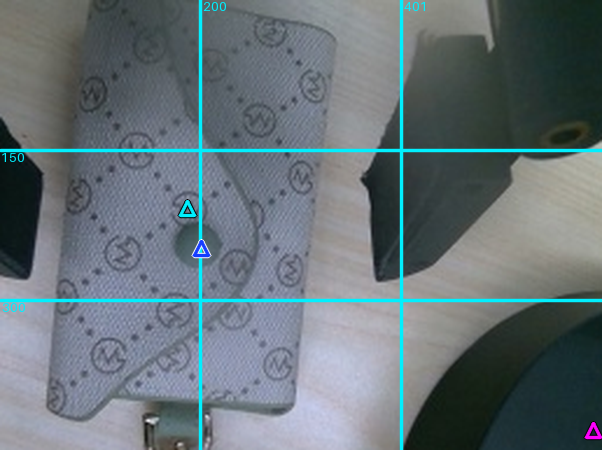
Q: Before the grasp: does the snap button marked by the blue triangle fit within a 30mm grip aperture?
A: yes
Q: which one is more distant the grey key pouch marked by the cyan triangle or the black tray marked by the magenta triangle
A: black tray
